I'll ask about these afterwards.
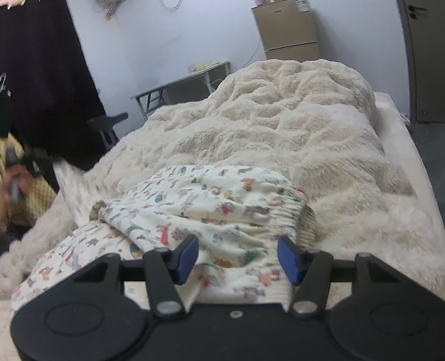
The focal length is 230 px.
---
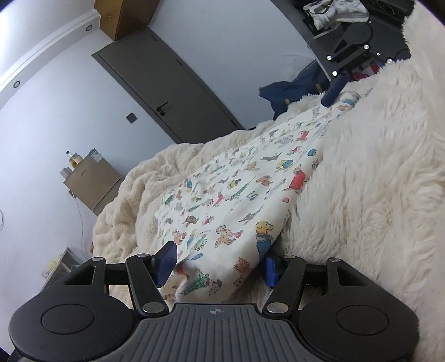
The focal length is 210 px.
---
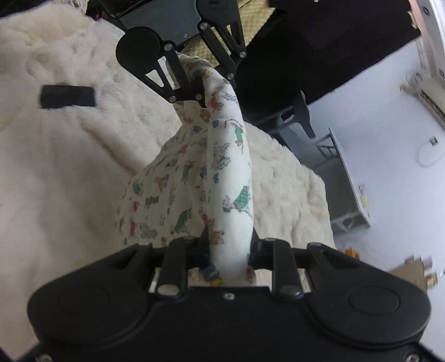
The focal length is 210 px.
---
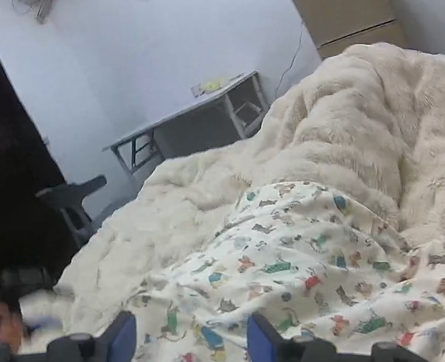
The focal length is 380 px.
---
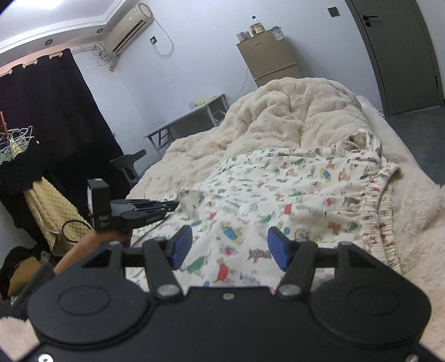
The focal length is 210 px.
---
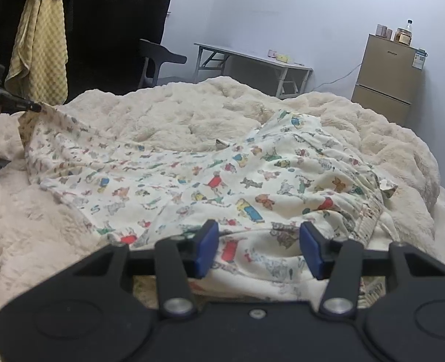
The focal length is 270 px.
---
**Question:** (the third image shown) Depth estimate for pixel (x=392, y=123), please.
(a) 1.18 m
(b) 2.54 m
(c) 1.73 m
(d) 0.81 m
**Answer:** c

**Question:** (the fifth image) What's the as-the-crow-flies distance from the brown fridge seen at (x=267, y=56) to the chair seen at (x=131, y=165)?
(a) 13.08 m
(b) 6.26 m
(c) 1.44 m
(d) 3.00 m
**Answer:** c

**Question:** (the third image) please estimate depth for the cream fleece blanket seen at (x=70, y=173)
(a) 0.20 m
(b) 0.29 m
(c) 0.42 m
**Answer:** b

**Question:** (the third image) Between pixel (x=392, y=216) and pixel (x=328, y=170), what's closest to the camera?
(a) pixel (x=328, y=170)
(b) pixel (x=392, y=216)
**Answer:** b

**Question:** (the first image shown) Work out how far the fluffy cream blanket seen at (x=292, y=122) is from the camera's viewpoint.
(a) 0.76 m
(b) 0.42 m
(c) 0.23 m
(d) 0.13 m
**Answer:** b

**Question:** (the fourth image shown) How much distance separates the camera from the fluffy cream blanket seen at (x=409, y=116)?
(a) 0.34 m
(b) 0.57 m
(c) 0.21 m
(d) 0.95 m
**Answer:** b

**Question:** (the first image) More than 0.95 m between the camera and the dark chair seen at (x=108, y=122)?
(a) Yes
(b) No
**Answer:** a

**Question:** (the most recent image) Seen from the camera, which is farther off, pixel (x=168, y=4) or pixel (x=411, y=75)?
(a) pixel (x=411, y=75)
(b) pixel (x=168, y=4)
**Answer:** b

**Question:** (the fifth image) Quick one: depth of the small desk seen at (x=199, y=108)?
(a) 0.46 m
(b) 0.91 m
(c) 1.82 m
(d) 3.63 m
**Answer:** c

